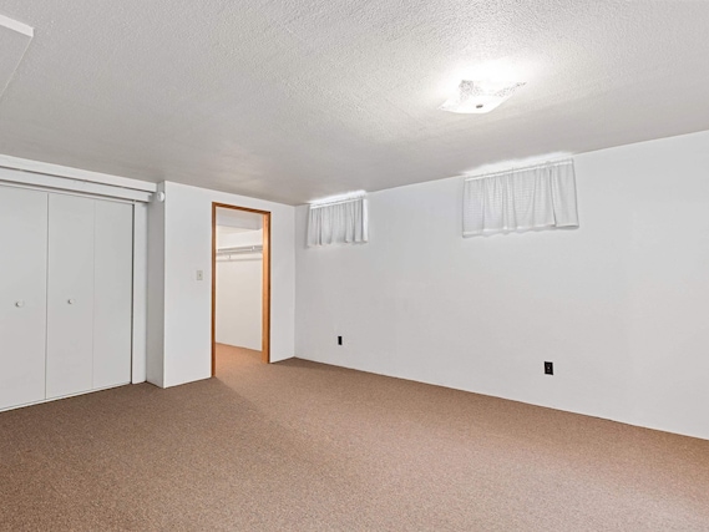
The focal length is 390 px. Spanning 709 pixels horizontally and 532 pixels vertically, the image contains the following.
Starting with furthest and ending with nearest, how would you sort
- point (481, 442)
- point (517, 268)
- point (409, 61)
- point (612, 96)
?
1. point (517, 268)
2. point (481, 442)
3. point (612, 96)
4. point (409, 61)

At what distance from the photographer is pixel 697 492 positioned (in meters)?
2.25

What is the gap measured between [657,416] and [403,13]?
3.48 metres

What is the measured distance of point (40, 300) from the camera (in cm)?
386

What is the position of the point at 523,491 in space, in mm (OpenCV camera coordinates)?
(963, 1283, 2251)

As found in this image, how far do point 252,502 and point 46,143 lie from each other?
3097 mm

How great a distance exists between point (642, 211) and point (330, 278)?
3.50m

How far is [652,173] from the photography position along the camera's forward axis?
10.4ft

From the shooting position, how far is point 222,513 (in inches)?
79.6

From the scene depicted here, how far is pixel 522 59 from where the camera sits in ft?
6.45

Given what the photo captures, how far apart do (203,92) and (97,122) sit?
98 cm

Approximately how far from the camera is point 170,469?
8.13 ft

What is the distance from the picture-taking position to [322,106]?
8.12 feet

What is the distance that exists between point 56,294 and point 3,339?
1.89 ft

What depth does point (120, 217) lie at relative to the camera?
4.47 meters

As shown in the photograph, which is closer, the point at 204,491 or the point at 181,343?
the point at 204,491

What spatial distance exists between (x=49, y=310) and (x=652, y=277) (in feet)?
18.1

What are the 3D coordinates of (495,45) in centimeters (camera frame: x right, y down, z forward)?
(66, -103, 184)

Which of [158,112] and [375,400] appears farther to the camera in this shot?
[375,400]

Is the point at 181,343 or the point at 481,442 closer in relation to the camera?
the point at 481,442

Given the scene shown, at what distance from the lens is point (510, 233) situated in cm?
393

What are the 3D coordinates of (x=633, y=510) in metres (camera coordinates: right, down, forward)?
(1.46, 1.28, 2.08)

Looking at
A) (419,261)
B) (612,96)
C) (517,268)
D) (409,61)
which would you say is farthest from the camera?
(419,261)
